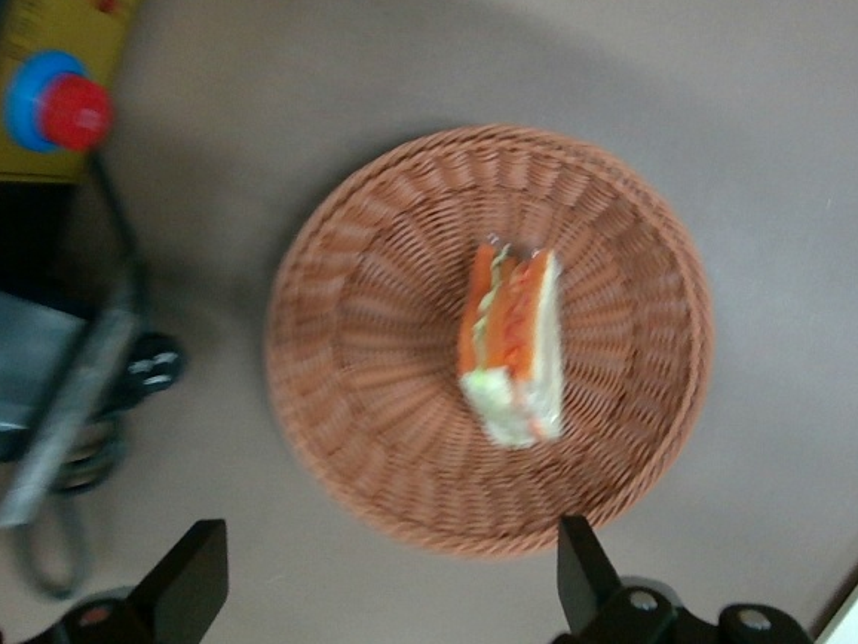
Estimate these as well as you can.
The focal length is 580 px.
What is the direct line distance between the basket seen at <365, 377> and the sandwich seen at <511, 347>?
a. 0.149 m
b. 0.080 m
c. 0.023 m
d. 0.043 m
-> a
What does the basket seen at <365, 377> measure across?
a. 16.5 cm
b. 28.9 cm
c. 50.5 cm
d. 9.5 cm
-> b
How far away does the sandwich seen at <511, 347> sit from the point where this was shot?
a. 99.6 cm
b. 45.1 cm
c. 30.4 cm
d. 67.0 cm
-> c
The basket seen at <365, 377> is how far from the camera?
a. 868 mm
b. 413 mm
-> b
